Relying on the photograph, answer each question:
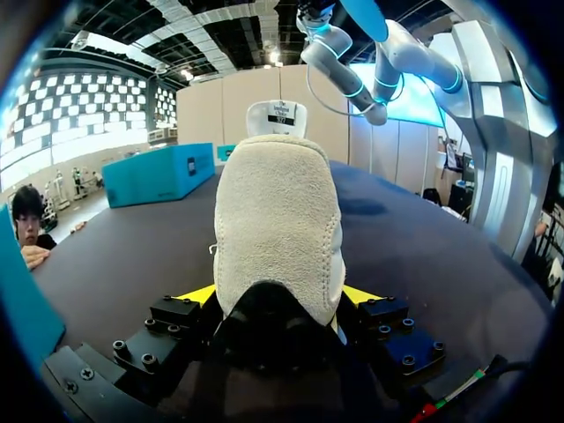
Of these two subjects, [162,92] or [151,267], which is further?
[162,92]

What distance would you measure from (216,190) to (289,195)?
1.536 ft

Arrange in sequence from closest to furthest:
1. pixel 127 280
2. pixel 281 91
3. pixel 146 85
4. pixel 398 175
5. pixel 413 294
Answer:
pixel 413 294 < pixel 127 280 < pixel 281 91 < pixel 398 175 < pixel 146 85

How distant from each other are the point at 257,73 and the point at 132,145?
6.229m

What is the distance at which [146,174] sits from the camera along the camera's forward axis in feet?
1.286

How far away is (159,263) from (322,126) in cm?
222.0

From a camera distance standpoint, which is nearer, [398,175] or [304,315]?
[304,315]

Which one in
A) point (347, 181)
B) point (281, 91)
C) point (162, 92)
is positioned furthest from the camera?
point (162, 92)

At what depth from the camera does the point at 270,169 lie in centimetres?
7.5

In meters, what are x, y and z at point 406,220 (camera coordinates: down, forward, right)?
(0.009, 0.277, 0.224)

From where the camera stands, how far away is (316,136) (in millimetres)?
2056

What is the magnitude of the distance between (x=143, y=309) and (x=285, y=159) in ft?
0.587

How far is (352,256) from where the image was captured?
0.660ft

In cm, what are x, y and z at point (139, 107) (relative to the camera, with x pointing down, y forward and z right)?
(-412.7, 462.1, -534.0)

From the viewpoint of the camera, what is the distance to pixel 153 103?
505.8 cm

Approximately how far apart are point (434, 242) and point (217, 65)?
7854 mm

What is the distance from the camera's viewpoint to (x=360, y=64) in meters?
1.387

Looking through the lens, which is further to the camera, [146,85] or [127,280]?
[146,85]

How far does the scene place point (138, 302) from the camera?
0.130 meters

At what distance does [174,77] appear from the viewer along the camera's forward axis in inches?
198.22

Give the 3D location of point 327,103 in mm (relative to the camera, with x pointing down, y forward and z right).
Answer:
(-1333, 1875, 556)

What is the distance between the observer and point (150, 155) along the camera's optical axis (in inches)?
14.72

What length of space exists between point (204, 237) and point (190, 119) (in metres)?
2.670
